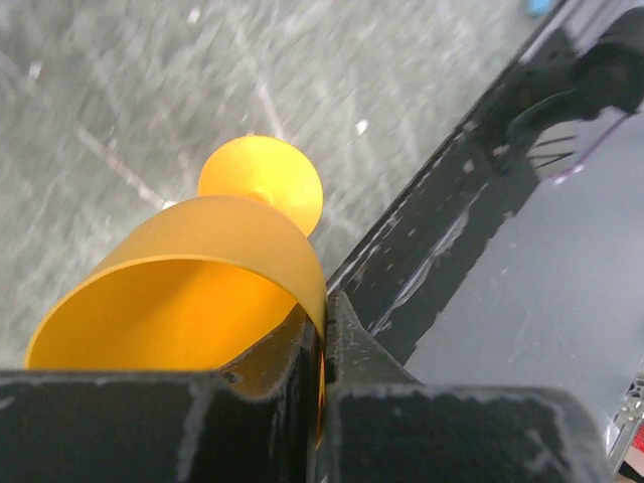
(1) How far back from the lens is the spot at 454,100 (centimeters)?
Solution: 43.7 centimeters.
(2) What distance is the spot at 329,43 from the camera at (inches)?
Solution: 14.6 inches.
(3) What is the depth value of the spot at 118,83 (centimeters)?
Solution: 30.3 centimeters.
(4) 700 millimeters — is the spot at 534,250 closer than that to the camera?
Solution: Yes.
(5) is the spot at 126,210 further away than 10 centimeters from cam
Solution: Yes.
